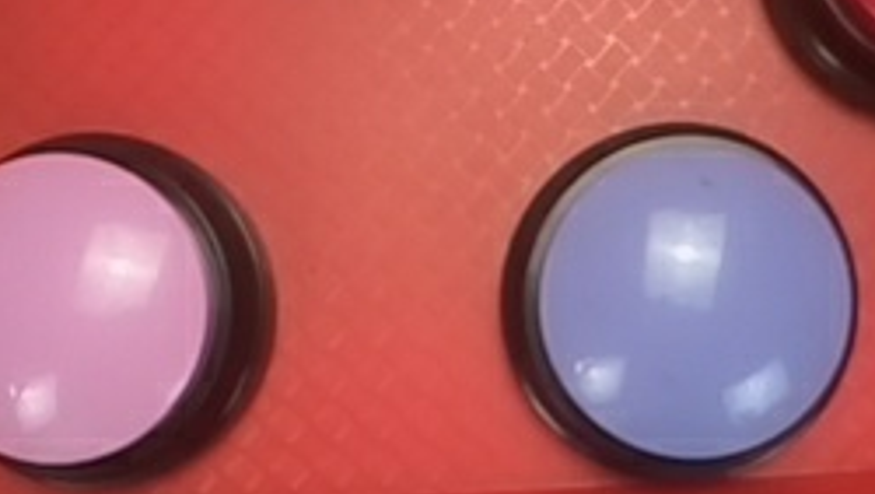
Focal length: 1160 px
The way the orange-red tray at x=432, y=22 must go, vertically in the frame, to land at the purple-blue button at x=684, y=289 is down.
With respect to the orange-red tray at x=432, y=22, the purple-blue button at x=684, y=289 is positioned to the right in the frame.
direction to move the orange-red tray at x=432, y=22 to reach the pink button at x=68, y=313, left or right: left
